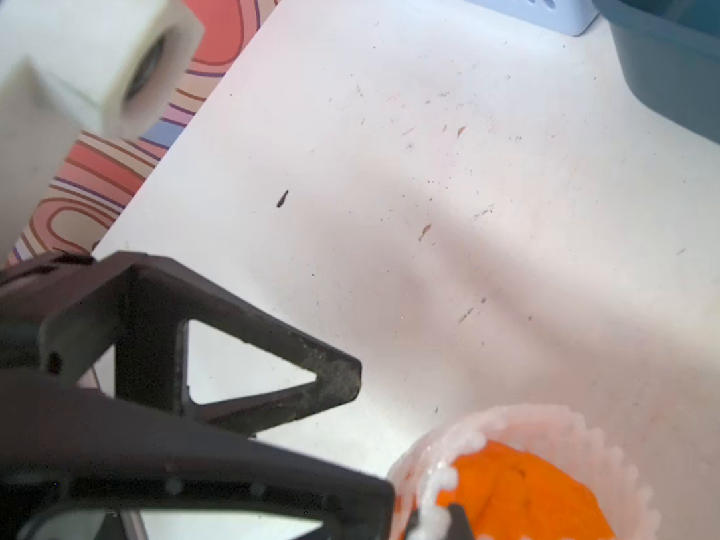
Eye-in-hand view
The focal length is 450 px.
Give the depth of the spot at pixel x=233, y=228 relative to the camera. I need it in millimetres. ~362 millimetres
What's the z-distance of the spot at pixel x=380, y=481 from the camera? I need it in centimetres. ~10.2 centimetres
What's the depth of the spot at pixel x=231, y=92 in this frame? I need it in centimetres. ~45.6 centimetres
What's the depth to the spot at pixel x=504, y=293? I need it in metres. ~0.205 metres
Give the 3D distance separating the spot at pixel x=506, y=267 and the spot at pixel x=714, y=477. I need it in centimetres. ~11.4 centimetres
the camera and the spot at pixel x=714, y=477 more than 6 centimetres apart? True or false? True
